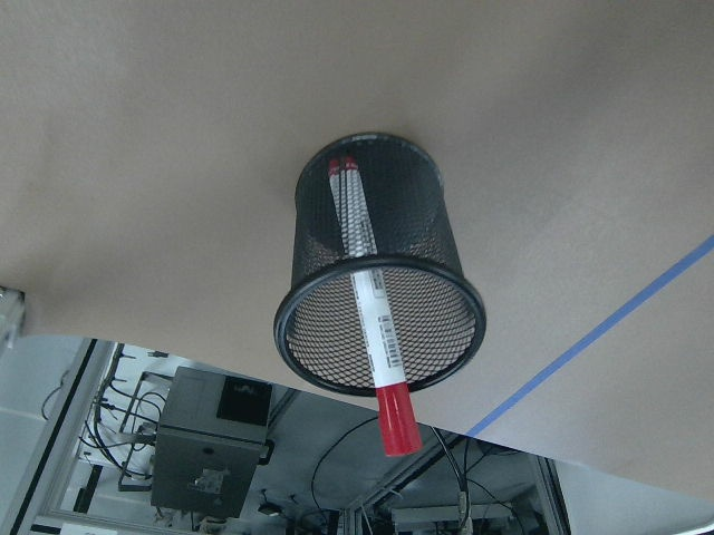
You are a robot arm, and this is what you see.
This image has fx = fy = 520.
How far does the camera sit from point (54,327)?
35.5 cm
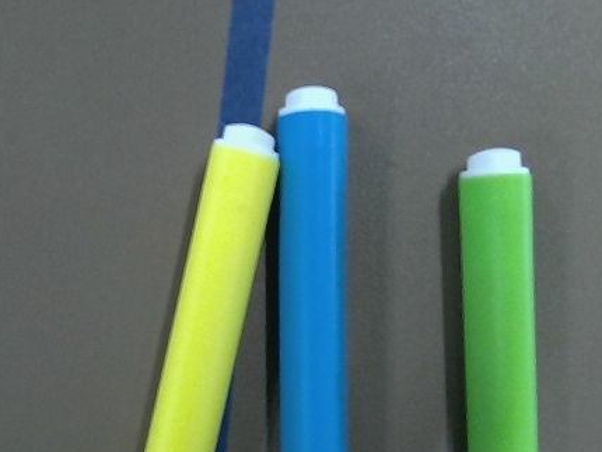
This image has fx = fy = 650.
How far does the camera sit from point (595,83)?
15.5 cm
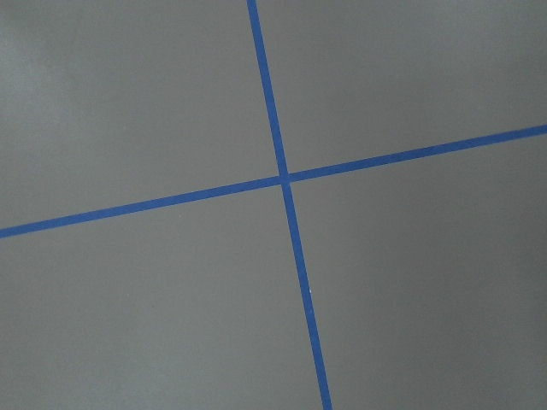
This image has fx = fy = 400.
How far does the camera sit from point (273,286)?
43.6 cm
